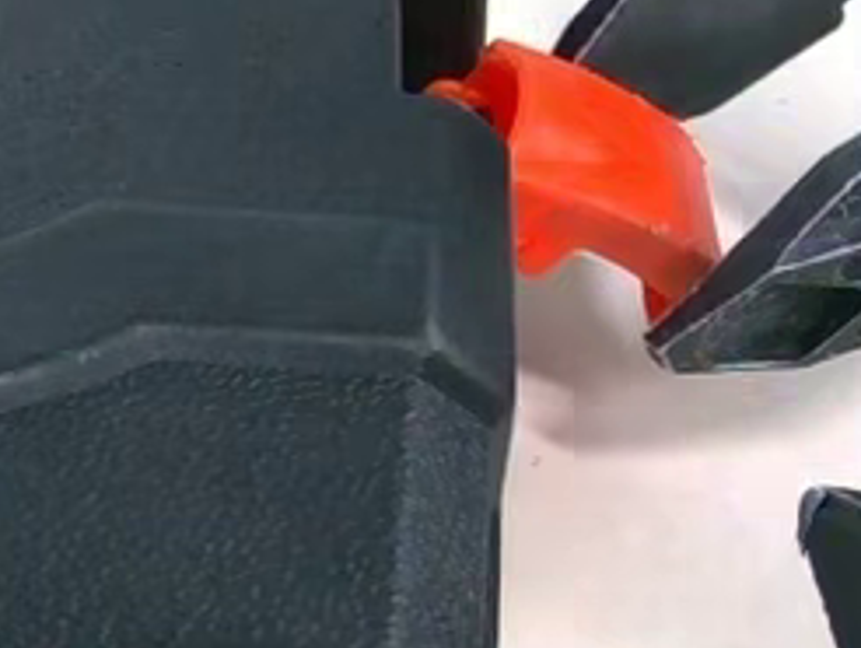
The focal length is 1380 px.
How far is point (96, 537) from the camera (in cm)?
11.0
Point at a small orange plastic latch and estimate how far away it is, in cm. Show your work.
Location: (607, 180)
Opposite edges: (531, 49), (659, 318)
Size in the image = √((659 − 531)² + (318 − 49)²) = 298 px
Real size ≈ 3.9 cm
Distance = focal length × real size ÷ size in the image = 1380 × 3.9 ÷ 298 = 18.1 cm
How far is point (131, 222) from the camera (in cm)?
13.1
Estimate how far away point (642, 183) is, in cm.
17.0
